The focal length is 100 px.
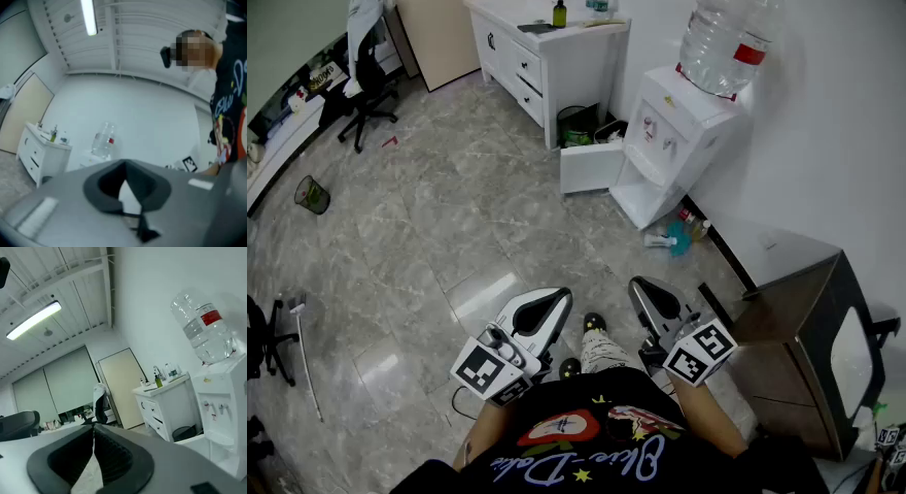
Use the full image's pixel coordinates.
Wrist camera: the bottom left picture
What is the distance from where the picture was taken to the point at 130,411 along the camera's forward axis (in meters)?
2.30

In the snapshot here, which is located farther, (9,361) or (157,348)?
(9,361)

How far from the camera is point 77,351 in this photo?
10.054 feet

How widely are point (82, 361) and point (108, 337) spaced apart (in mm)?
1077

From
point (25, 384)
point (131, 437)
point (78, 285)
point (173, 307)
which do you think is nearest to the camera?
point (131, 437)

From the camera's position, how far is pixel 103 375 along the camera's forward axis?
2.61 meters

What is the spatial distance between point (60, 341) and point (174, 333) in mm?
3061

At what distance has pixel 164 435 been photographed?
45.34 inches

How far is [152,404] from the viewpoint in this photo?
125.6cm

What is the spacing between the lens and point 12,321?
1199mm

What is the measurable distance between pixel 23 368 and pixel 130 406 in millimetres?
3809

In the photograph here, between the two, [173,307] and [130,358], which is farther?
[130,358]

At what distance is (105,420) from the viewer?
2.12 metres

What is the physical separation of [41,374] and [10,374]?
1.53 meters

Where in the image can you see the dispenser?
(223, 404)

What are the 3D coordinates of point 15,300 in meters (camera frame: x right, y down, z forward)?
(-1.519, -1.124, 0.839)

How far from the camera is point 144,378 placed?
2.54 metres

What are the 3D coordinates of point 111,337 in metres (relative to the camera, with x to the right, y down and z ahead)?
(-0.333, -0.979, 3.046)
